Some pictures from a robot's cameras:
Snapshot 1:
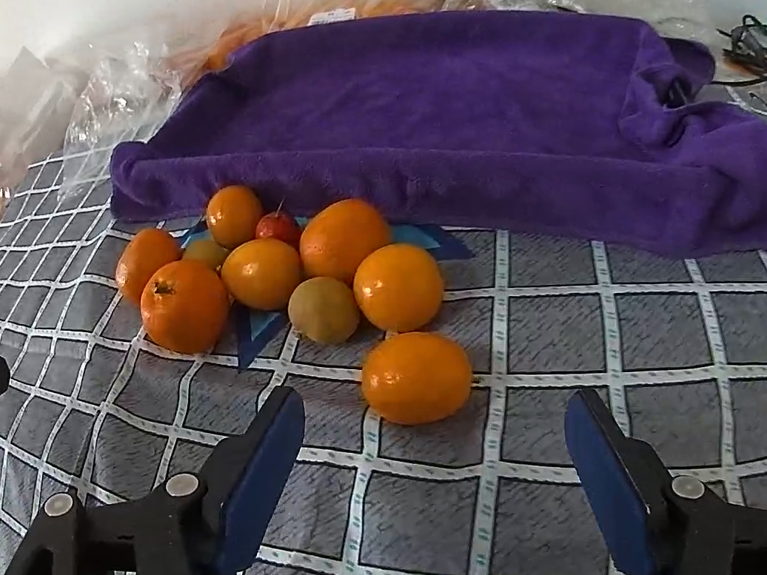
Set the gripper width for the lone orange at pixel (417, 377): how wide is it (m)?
0.037

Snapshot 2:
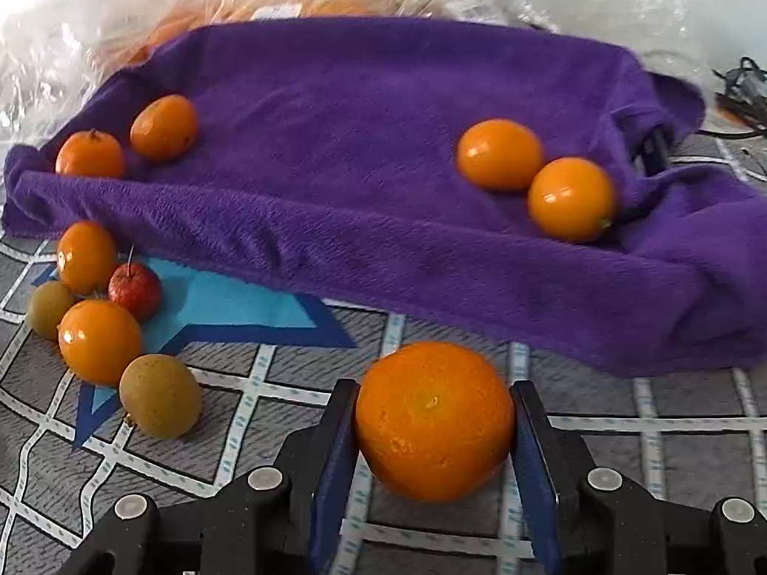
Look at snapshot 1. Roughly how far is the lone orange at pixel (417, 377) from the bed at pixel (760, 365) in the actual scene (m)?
0.131

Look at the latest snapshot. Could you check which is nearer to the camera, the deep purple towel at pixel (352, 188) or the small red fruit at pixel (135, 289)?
small red fruit

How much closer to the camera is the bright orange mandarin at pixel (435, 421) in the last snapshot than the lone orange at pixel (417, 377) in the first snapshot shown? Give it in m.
0.046

